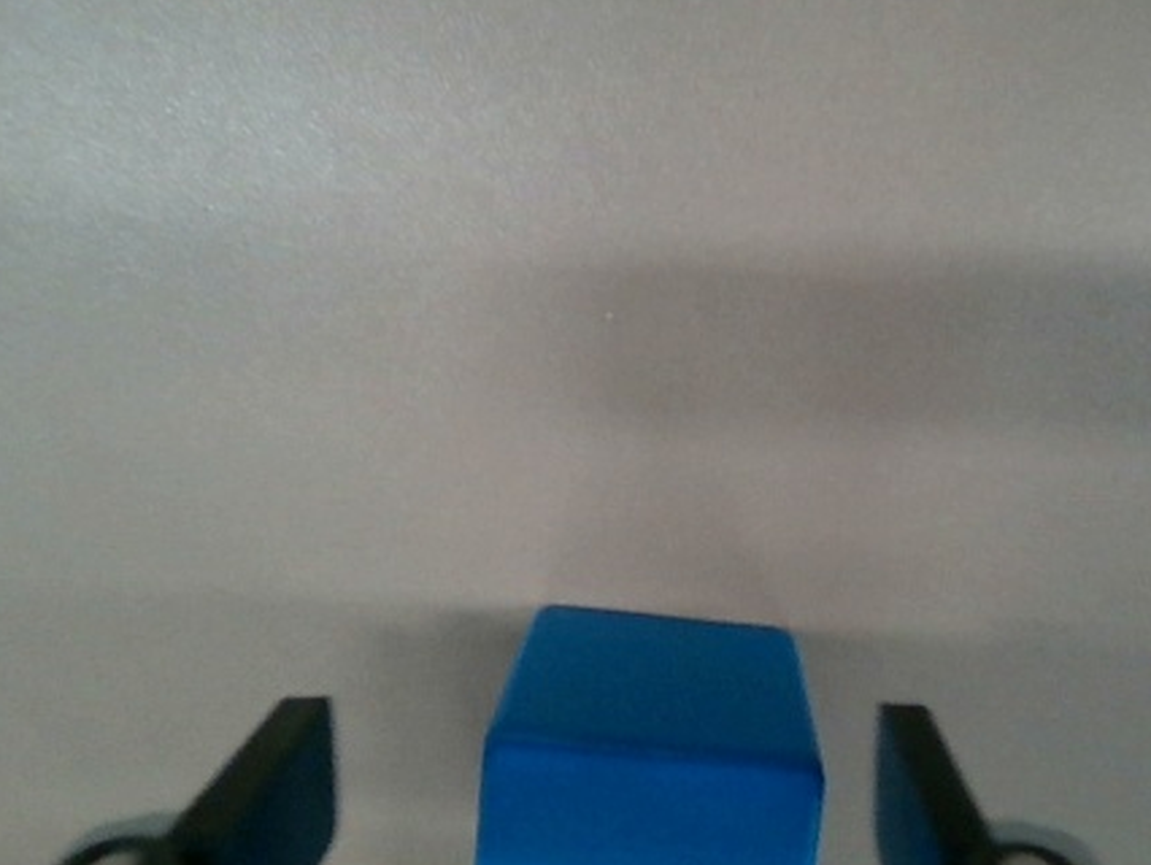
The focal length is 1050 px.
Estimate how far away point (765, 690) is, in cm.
17.5
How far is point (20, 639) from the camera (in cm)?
20.2
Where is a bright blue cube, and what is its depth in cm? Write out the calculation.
Location: (647, 812)
Edge pixels: (478, 801), (820, 825)
Apparent size = √((820 − 478)² + (825 − 801)²) = 343 px
Real size ≈ 5.1 cm
Depth = focal length × real size / apparent size = 1050 × 5.1 / 343 = 15.6 cm
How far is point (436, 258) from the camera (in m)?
0.190
